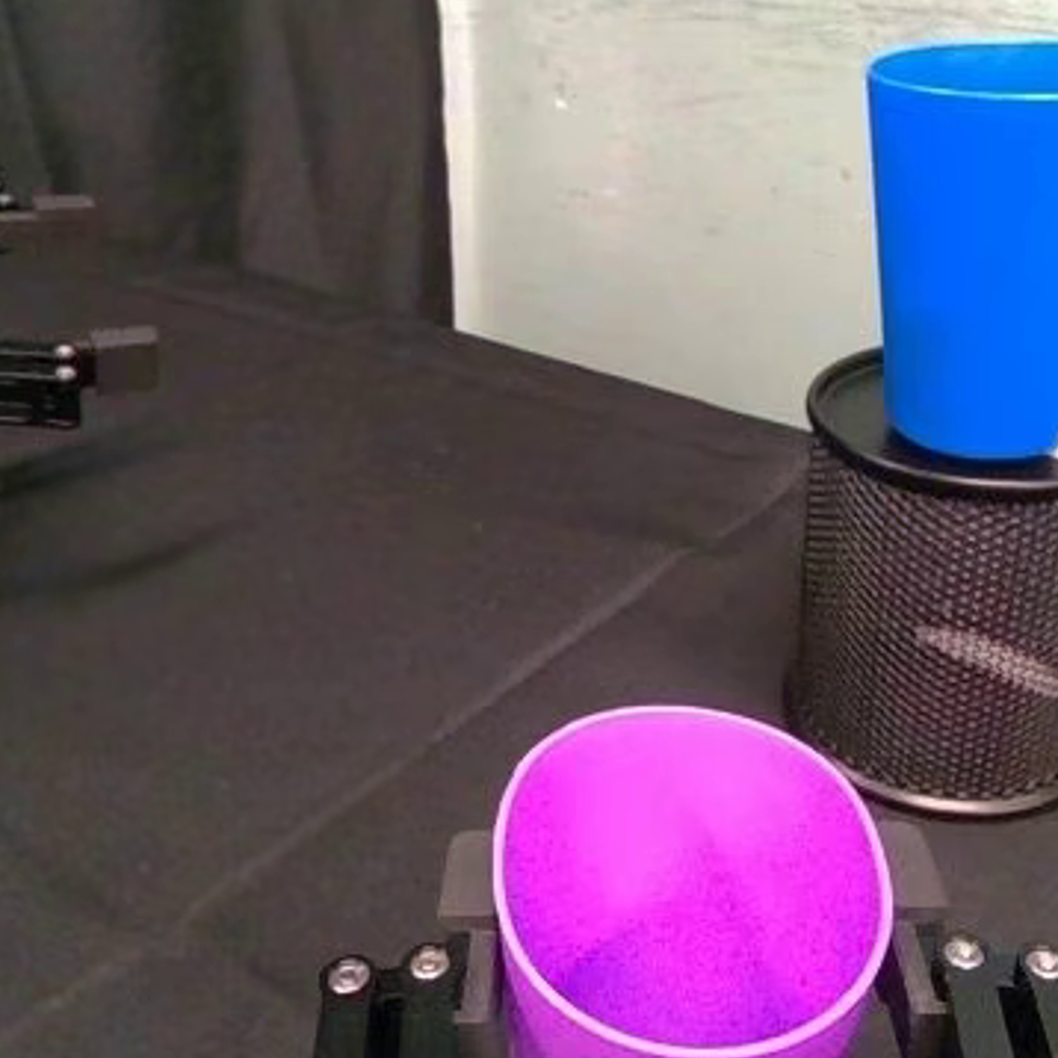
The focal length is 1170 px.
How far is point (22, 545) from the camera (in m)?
0.43
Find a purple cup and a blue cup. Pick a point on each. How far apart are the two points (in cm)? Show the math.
Purple cup: pixel (687, 920), depth ≈ 17.3 cm
Blue cup: pixel (1012, 240), depth ≈ 23.1 cm
Gap across the image ≈ 13.3 cm
Depth gap = 23.1 - 17.3 = 5.8 cm
Distance = √(gap across the image² + depth gap²) = √(13.3² + 5.8²) = 14.5 cm
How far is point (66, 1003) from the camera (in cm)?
24.8
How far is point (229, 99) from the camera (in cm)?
86.6
